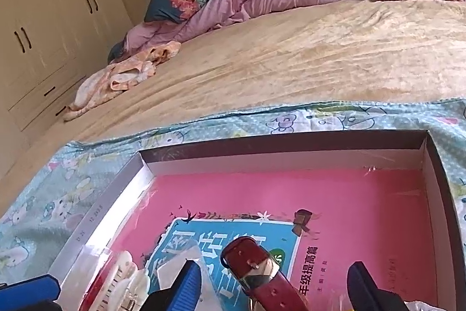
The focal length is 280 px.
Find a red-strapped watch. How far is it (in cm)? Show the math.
Pixel: (250, 262)
Opposite edges: (251, 298), (282, 273)
Size in the image = √((282 - 251)² + (298 - 273)²) = 40 px
Physical size ≈ 1.5 cm
Distance = focal length × physical size / size in the image = 280 × 1.5 / 40 = 10.5 cm
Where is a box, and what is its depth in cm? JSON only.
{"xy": [375, 192], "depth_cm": 20.4}
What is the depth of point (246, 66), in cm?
52.1
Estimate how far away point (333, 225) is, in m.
0.194
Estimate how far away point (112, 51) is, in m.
1.131
